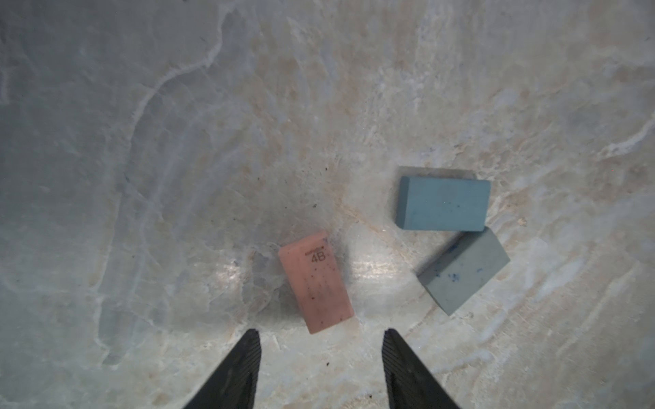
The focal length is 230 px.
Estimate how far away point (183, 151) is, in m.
0.101
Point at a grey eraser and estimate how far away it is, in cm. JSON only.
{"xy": [476, 257], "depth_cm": 12.1}
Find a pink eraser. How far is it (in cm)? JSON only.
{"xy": [312, 271], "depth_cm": 11.0}
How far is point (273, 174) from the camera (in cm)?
10.8
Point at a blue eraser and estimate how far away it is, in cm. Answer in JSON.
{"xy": [437, 203], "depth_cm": 11.2}
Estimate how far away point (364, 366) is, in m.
0.135
